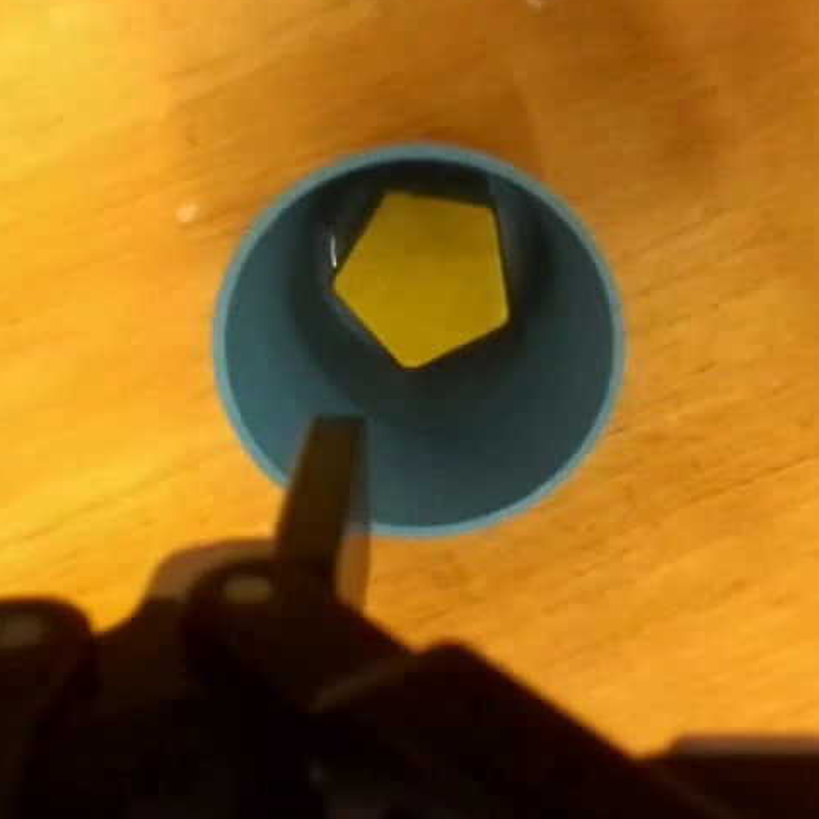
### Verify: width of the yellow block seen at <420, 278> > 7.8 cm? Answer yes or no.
no

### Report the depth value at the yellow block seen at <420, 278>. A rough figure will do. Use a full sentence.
Relative to the camera, the yellow block seen at <420, 278> sits at a depth of 31 cm.

